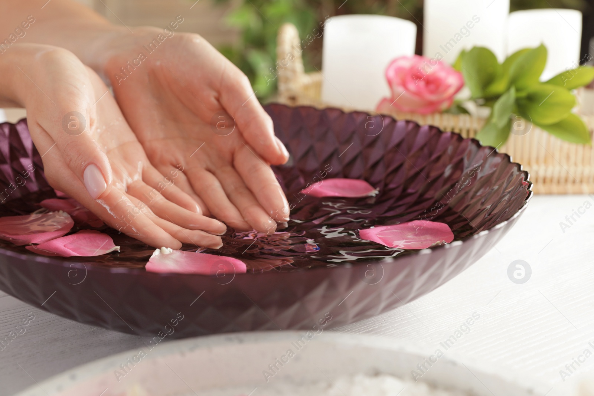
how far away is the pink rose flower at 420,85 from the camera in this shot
approximately 57.7 centimeters
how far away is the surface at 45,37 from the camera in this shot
approximately 55.9 centimeters
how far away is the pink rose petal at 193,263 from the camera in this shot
approximately 36.0 centimeters
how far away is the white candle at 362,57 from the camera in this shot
approximately 66.8 centimeters
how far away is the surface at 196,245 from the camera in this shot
approximately 38.5 centimeters
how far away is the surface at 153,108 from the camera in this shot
approximately 49.9 centimeters
